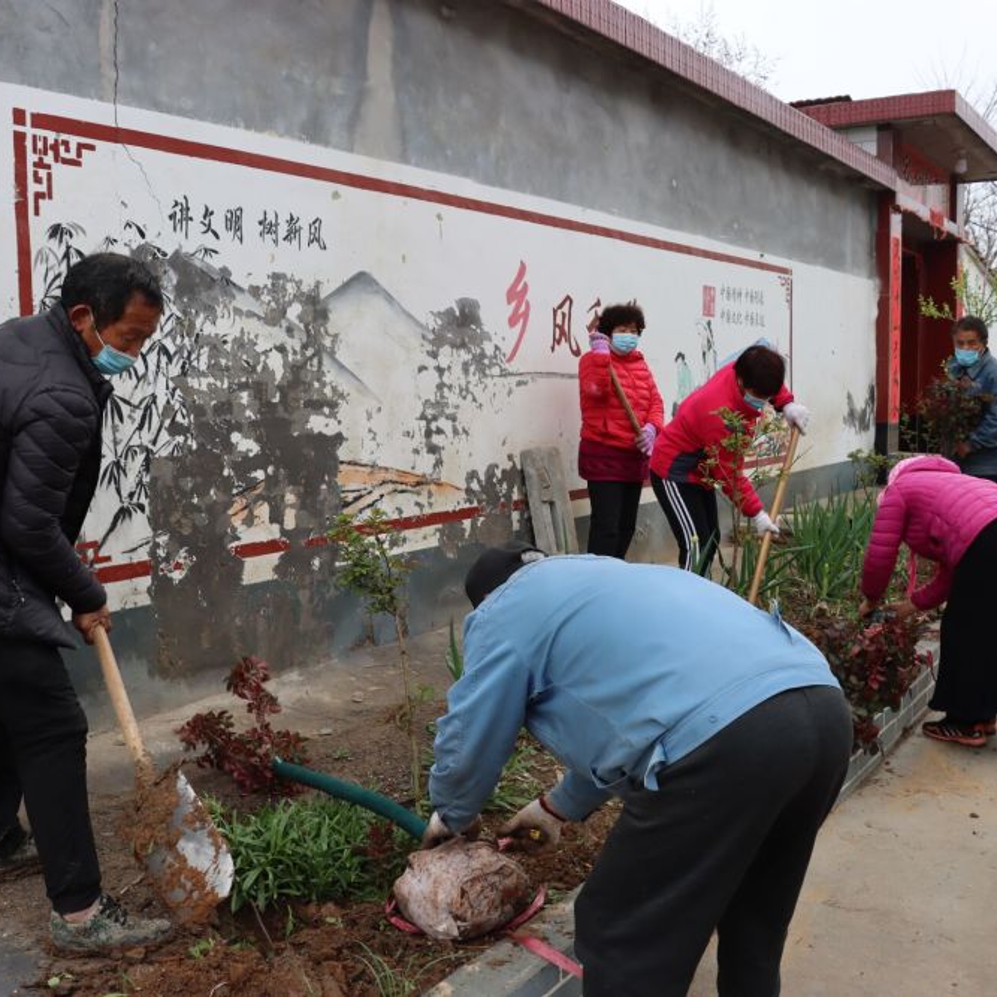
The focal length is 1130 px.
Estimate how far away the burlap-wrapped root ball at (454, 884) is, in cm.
284.0
